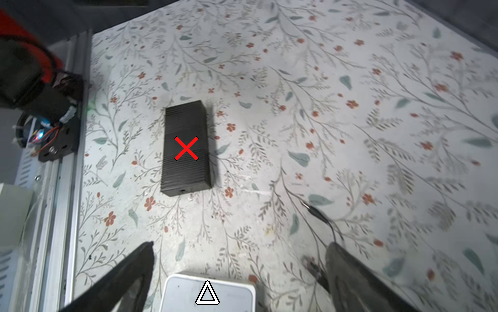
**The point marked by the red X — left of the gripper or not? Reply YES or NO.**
YES

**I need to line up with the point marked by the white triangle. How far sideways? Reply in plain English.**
About 3.4 cm left, I think.

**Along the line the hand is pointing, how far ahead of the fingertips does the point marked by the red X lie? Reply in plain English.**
About 18.0 cm, forward only.

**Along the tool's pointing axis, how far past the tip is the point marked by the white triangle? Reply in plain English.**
4.4 cm forward.

